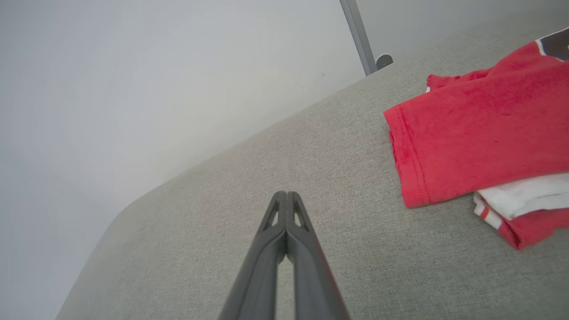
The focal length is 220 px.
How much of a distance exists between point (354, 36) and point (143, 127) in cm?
59.7

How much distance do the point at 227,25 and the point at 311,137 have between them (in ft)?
1.236

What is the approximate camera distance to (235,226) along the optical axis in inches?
11.58

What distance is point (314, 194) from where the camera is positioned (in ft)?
0.838

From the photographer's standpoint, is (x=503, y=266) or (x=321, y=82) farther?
(x=321, y=82)

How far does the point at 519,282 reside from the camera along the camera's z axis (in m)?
0.130

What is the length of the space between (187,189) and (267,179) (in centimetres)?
22.4

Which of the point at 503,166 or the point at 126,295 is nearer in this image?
the point at 503,166

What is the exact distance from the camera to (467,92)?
0.199 meters

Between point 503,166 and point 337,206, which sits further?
point 337,206

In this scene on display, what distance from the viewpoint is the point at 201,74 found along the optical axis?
561 mm

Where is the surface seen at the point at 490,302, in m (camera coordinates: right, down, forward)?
(0.131, 0.091, 0.132)

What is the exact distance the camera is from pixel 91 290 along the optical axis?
41.7cm

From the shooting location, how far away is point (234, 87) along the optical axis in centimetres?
59.3

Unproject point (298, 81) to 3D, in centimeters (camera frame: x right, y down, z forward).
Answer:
(3.8, -21.3, 60.1)

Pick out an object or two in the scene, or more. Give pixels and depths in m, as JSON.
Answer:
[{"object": "garment", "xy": [471, 133], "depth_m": 0.184}]

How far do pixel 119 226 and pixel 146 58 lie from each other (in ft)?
1.414

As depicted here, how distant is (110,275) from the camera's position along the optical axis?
1.323 ft
